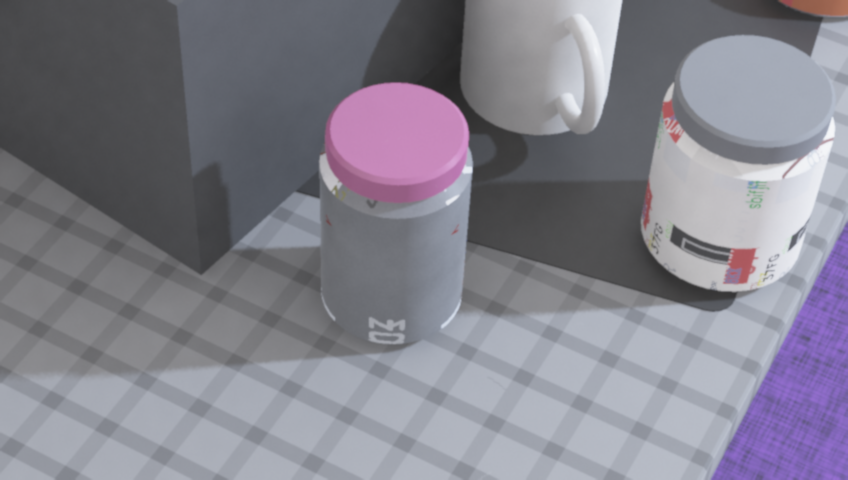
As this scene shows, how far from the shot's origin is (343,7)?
834 millimetres

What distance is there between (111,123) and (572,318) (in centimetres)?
23.3

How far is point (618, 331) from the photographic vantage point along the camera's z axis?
0.835 m

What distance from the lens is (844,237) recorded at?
81.37 inches

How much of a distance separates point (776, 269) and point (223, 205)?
263 mm

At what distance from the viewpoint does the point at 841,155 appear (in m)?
0.917

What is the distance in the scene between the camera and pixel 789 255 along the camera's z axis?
84.1cm

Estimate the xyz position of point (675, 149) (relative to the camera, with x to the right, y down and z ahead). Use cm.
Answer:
(11.4, -4.1, 80.2)

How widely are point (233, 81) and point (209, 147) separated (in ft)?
0.108

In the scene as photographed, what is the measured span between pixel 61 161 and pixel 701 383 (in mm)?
326

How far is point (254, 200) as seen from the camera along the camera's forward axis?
0.854m

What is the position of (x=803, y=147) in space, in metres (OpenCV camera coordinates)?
(0.168, -0.041, 0.782)

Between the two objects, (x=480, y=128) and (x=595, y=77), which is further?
(x=480, y=128)

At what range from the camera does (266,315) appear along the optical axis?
83.3cm

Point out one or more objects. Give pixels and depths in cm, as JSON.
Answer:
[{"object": "mug", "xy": [538, 62], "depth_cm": 87.9}]

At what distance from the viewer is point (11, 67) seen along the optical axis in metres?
0.838

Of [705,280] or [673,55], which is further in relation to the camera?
[673,55]
